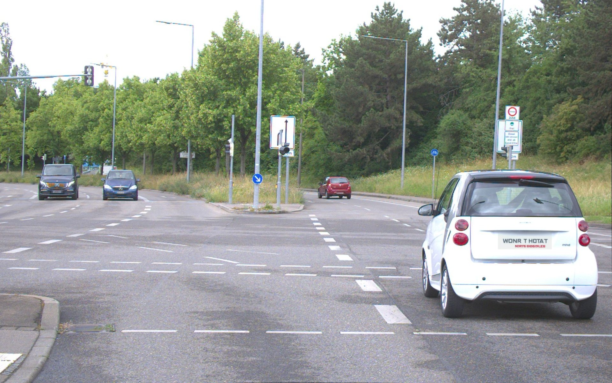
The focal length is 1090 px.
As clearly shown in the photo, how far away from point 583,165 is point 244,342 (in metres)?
63.2

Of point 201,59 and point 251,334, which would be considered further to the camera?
point 201,59

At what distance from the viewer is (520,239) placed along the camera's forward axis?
1067 centimetres

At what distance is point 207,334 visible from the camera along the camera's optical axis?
10.2 meters

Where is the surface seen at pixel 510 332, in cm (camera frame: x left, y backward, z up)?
(-200, -1057, -139)

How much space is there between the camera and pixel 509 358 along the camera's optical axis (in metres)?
9.11

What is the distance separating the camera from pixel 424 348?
9.50 meters

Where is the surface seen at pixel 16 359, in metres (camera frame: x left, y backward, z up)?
(2.26, -8.57, -1.33)

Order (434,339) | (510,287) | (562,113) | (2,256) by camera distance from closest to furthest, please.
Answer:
(434,339) < (510,287) < (2,256) < (562,113)

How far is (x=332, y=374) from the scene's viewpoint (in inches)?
325

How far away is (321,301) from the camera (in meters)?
12.8

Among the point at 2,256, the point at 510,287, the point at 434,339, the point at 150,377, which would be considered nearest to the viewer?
the point at 150,377

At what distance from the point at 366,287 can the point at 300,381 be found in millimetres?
6652

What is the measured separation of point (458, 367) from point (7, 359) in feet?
11.6

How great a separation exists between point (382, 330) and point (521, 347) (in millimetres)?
1462

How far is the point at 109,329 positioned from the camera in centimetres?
1049

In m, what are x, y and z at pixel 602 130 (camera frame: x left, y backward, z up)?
(-19.73, -72.17, 3.78)

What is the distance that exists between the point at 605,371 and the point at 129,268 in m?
9.80

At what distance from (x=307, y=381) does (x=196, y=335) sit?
2.39 m

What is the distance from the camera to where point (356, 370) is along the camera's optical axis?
28.0 ft

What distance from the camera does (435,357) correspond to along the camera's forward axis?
9.10 meters

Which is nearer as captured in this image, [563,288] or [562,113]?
[563,288]
